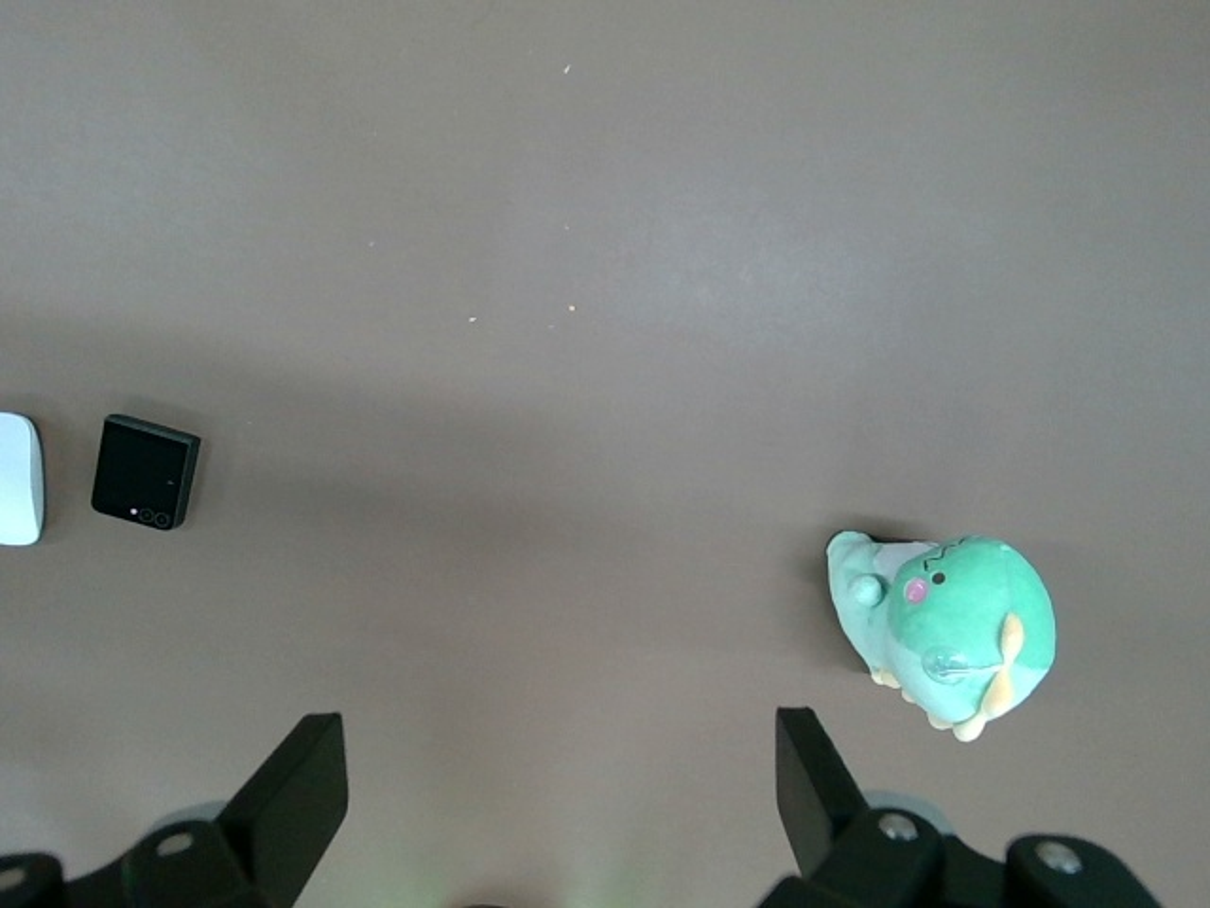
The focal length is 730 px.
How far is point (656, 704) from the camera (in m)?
0.652
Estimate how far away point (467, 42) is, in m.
0.557
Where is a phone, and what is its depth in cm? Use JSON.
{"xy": [146, 471], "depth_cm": 59.9}
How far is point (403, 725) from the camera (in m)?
0.655
